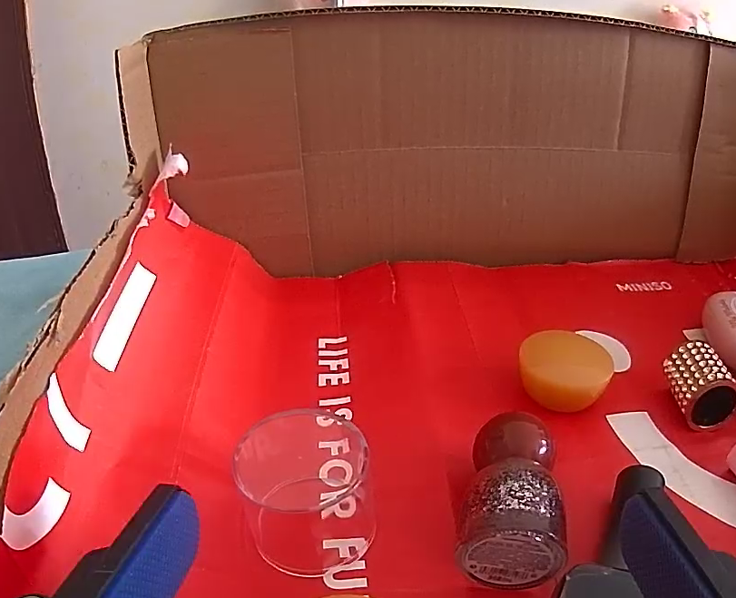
- distance camera to the point at (491, 534): 13cm
- the point at (611, 57) depth from viewpoint: 24cm
- depth to the point at (469, 463): 18cm
- further back: the point at (600, 42) or the point at (27, 498): the point at (600, 42)
- the point at (230, 300) distance from viewpoint: 24cm
- the point at (243, 230) depth estimate: 28cm
- estimated 3D distance, the point at (491, 534) to the point at (27, 498): 12cm
